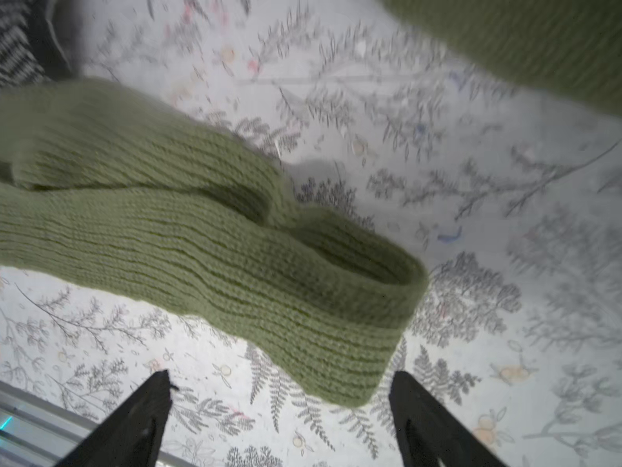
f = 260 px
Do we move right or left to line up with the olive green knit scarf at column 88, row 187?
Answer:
left
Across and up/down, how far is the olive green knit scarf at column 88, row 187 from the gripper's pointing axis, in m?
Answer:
left by 0.149 meters; up by 0.028 meters
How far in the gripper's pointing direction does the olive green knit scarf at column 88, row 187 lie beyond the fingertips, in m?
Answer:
0.132 meters
